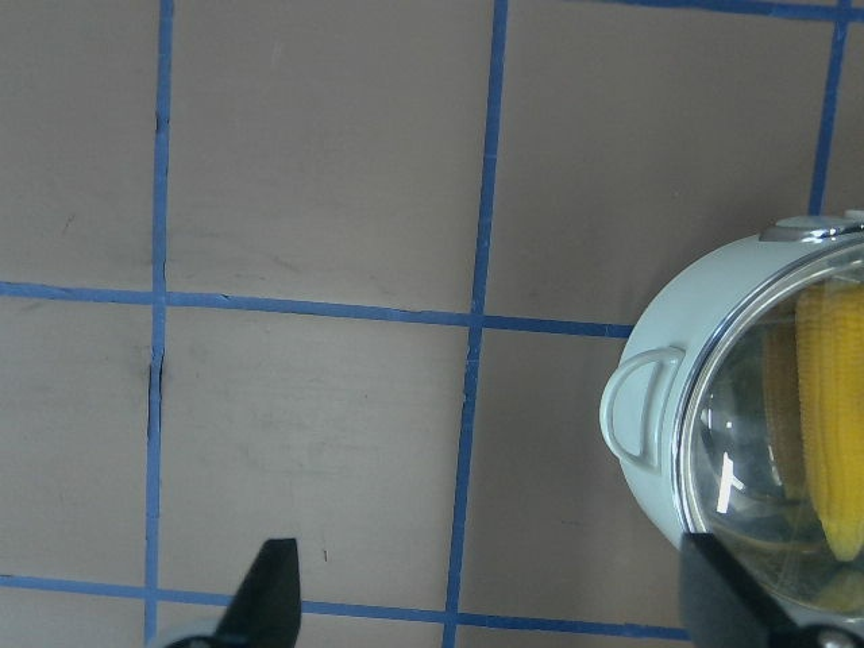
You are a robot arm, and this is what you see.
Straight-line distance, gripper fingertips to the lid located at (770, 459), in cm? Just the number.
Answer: 34.8
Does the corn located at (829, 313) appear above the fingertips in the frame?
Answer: yes
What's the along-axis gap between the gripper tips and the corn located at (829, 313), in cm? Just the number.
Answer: 22.2
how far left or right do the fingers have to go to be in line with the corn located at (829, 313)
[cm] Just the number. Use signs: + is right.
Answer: 22.6
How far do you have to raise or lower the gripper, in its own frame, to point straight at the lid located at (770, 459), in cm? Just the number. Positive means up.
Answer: -6.3
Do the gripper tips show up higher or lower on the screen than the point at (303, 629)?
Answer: higher
